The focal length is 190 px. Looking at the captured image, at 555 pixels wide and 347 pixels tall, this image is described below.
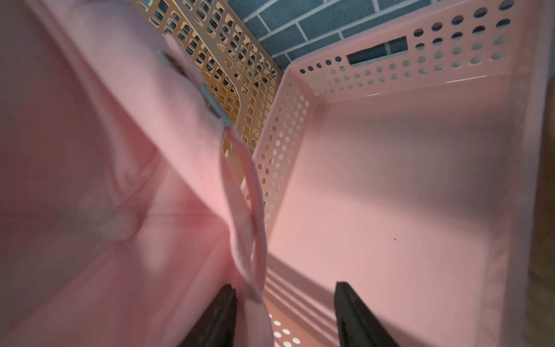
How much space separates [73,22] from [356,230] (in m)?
0.255

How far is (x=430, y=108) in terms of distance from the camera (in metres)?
0.231

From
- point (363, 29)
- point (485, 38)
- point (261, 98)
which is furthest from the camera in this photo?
point (261, 98)

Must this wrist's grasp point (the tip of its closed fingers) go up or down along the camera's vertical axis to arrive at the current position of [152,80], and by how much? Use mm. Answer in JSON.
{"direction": "up", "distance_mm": 83}

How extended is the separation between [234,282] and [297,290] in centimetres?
18.6

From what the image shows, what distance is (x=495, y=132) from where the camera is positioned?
0.186m

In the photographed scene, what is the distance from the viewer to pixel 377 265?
207 mm

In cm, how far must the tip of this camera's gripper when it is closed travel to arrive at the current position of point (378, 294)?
15.3

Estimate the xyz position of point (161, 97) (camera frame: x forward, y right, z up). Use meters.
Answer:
(0.069, -0.042, 0.027)

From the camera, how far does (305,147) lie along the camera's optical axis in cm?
33.1

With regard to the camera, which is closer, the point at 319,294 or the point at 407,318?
the point at 407,318

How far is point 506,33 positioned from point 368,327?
270 millimetres

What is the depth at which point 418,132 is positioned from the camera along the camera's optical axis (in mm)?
229

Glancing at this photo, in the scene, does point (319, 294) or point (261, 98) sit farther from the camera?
point (261, 98)

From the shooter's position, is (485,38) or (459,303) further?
(485,38)

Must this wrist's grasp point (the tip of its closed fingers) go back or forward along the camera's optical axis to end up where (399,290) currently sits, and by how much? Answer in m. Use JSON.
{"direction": "forward", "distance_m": 0.093}

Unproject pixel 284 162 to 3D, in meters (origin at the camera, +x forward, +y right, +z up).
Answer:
(0.316, 0.008, 0.025)

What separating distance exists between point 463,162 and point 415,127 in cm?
6.2

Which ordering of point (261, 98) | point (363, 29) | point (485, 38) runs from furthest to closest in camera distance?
point (261, 98) → point (363, 29) → point (485, 38)

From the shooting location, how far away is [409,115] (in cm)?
24.4

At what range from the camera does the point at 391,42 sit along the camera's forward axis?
0.755 feet

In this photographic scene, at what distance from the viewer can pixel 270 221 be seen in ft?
1.002

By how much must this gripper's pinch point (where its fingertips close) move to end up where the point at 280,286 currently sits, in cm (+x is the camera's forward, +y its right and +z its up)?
(17.2, 0.0, -8.6)

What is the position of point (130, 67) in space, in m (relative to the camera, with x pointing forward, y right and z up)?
(0.068, -0.053, 0.037)

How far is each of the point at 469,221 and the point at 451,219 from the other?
0.012 meters

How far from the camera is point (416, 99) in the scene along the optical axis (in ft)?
0.806

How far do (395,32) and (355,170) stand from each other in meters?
0.151
